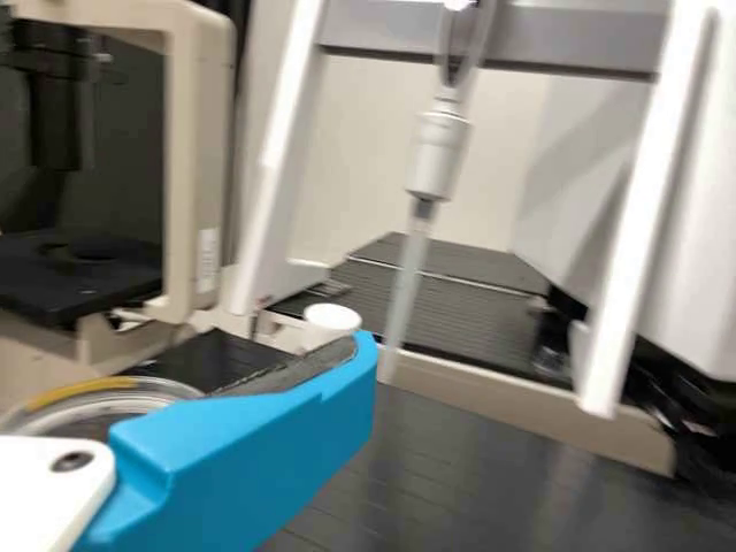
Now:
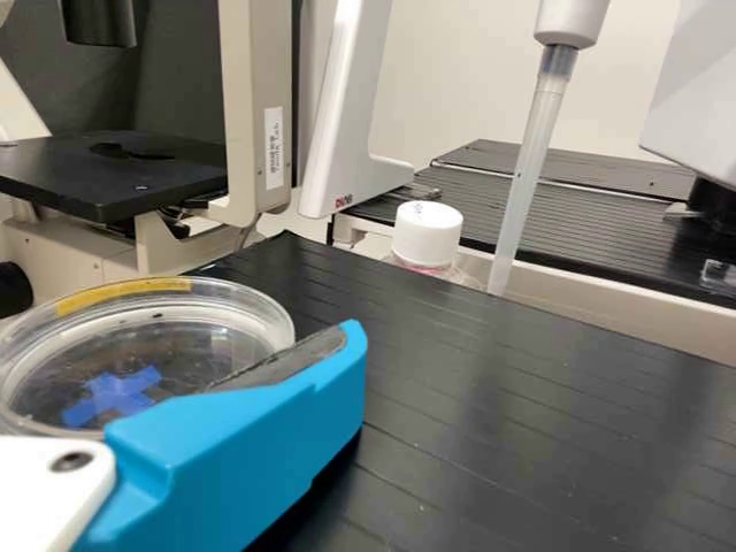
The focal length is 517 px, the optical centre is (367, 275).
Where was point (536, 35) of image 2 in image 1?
[407, 191]
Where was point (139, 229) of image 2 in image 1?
[83, 327]
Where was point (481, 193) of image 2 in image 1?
[384, 288]
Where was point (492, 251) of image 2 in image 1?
[384, 343]
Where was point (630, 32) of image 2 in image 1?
[513, 147]
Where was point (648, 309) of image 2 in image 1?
[499, 390]
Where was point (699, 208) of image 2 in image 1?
[555, 304]
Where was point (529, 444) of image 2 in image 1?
[385, 496]
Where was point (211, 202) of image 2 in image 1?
[147, 302]
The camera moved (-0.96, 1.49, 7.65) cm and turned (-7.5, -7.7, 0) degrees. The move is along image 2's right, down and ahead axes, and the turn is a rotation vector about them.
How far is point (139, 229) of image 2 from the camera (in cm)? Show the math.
In image 1: (83, 327)
Lens distortion: small
With the camera's turn undone = (83, 327) rotated by (7.5, 7.7, 0) degrees = (169, 258)
Disparity in x = 169 - 139 = 30 px
Pixels from centre = 169 - 367 = -198 px
Depth = (focal length × move right - pixels from centre × move ahead) / disparity = (517 × (-0.96) - (-198) × 7.65) / 30 = (-496.32 - (-1514.7)) / 30 = 1018.38 / 30 = 33.9 cm
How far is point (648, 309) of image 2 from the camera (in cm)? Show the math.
In image 1: (499, 390)
Lens distortion: small
With the camera's turn undone = (499, 390) rotated by (7.5, 7.7, 0) degrees = (573, 324)
Disparity in x = 573 - 648 = -75 px
Pixels from centre = 573 - 367 = 206 px
Depth = (focal length × move right - pixels from centre × move ahead) / disparity = (517 × (-0.96) - 206 × 7.65) / (-75) = (-496.32 - 1575.9) / (-75) = -2072.22 / (-75) = 27.6 cm
